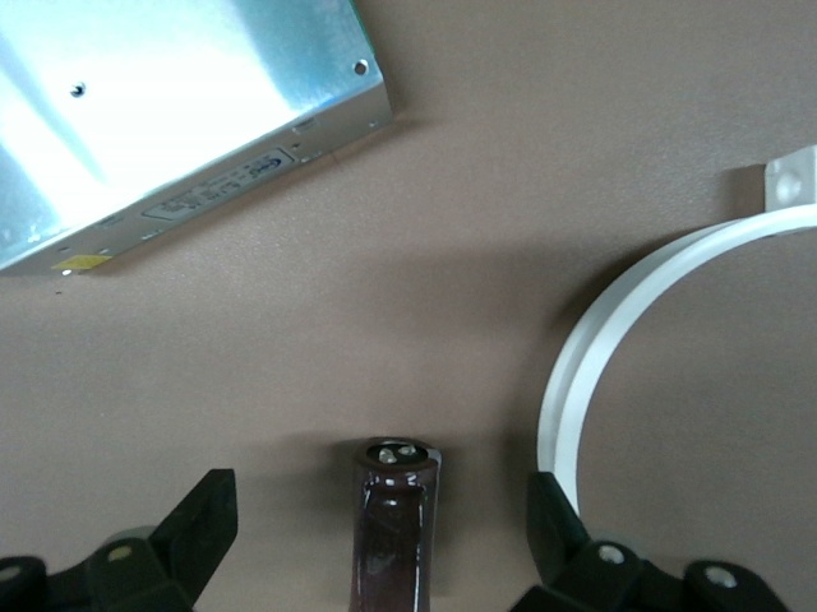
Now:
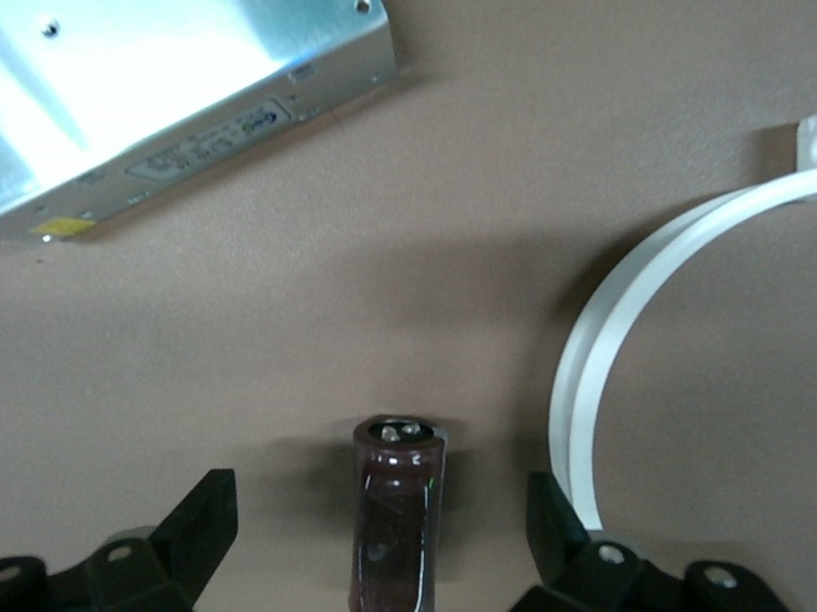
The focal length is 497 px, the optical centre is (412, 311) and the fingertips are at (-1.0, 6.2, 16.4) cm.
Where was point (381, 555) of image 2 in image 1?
[378, 569]
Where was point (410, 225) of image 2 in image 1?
[405, 258]
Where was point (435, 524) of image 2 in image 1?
[430, 537]
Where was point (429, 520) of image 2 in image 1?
[424, 536]
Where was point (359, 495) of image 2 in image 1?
[358, 512]
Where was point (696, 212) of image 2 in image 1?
[674, 245]
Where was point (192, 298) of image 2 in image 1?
[201, 327]
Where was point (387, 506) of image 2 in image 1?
[384, 525]
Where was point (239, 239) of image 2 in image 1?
[245, 272]
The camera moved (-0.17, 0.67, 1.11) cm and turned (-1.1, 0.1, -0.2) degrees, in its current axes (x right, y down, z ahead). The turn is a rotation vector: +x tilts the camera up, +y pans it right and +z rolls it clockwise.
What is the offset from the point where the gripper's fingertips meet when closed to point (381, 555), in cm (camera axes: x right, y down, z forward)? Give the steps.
In image 1: (378, 569)
Lens distortion: small
With the camera's turn undone = (378, 569) rotated by (1.1, -0.1, 0.2) degrees = (377, 557)
Shift in x = 377 - 381 = -4 px, too small to triangulate
Depth by eye ~ 15.3 cm
Right of the camera = (x - centre x) * depth / focal length = (381 - 412) * 15.3 / 497 = -1.0 cm
Down from the camera = (y - centre y) * depth / focal length = (555 - 311) * 15.3 / 497 = 7.5 cm
From the fingertips = (right, down, depth) - fingertips = (-1.0, 7.5, 15.3) - (-1.0, 6.2, 16.4) = (0.0, 1.3, -1.1) cm
Between the fingers? maybe
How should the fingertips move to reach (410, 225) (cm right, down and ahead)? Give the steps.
In image 1: (405, 258)
Lens distortion: small
With the camera's turn undone = (405, 258) rotated by (1.1, -0.1, 0.2) degrees = (404, 248)
Shift in y = 248 - 225 = 23 px
Pixels from centre = 248 - 311 = -63 px
Depth = (focal length * move down - pixels from centre * move ahead) / shift = (497 * 0.67 - (-63) * 1.11) / 23 = (332.99 - (-69.93)) / 23 = 402.92 / 23 = 17.5 cm
Right of the camera = (x - centre x) * depth / focal length = (410 - 412) * 17.5 / 497 = -0.1 cm
Down from the camera = (y - centre y) * depth / focal length = (225 - 311) * 17.5 / 497 = -3.0 cm
From the fingertips = (right, down, depth) - fingertips = (-0.1, -3.0, 17.5) - (-1.0, 6.2, 16.4) = (0.9, -9.2, 1.1) cm
Between the fingers? no
